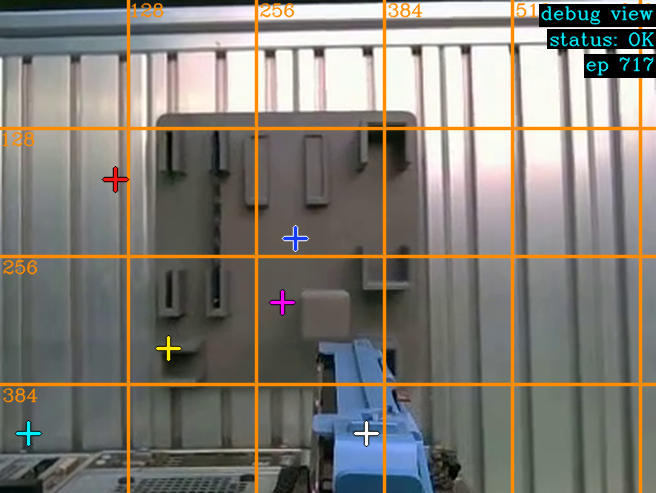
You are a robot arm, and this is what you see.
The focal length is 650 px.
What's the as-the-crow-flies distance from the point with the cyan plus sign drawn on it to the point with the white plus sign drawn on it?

44.3 centimetres

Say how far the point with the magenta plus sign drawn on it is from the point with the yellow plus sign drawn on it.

9.3 centimetres

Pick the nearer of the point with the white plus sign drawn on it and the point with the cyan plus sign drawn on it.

the point with the white plus sign drawn on it

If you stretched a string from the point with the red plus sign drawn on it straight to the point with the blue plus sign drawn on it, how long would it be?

15.2 centimetres

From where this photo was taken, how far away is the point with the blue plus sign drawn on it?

50.4 centimetres

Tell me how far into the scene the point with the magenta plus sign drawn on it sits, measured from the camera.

50.5 centimetres

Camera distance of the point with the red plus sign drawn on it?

51.2 centimetres

